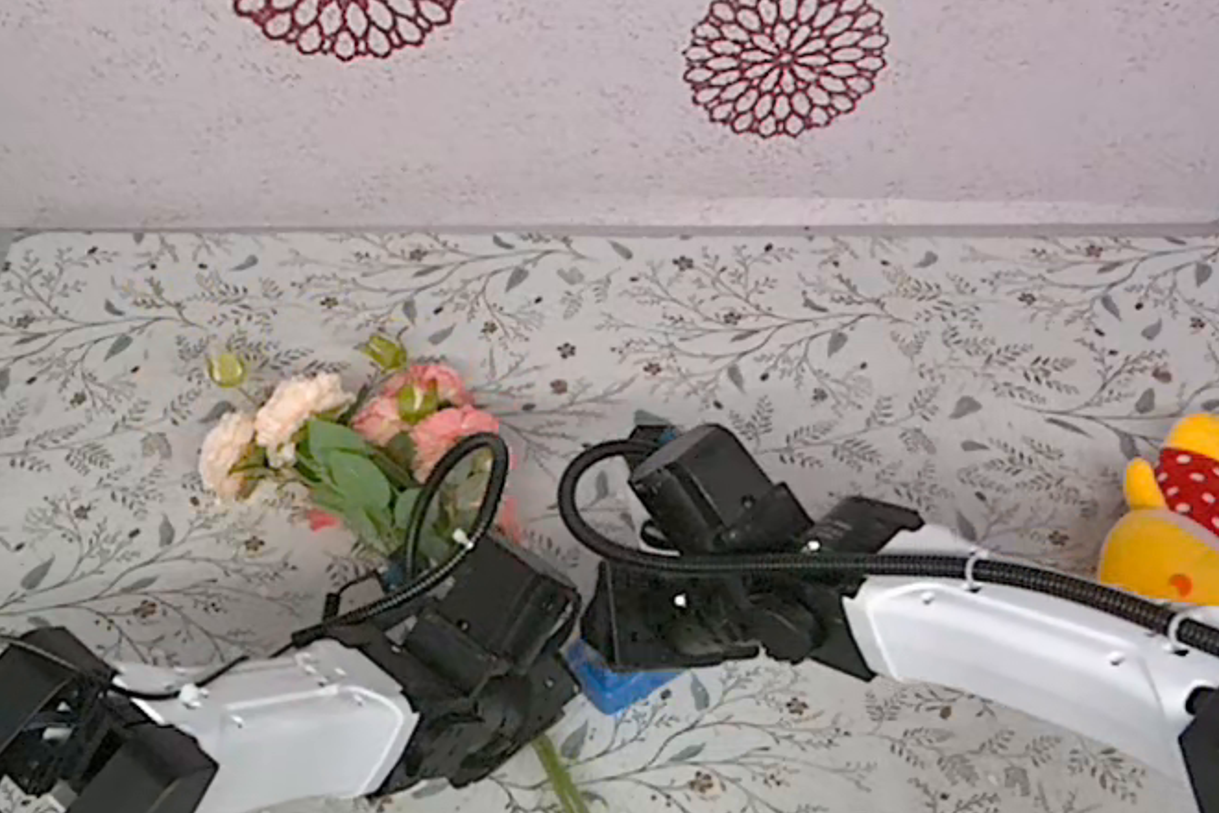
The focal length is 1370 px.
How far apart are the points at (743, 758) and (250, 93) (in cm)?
66.8
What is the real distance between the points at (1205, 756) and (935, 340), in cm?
70.9
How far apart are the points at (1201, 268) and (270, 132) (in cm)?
83.2
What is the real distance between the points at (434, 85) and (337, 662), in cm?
63.1
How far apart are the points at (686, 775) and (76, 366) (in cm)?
60.4
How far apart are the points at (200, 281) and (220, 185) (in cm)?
9.6
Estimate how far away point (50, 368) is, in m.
1.145
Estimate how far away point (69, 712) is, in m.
0.526
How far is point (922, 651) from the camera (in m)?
0.617
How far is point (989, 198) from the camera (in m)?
1.266
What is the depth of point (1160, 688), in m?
0.512
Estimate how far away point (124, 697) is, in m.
0.518
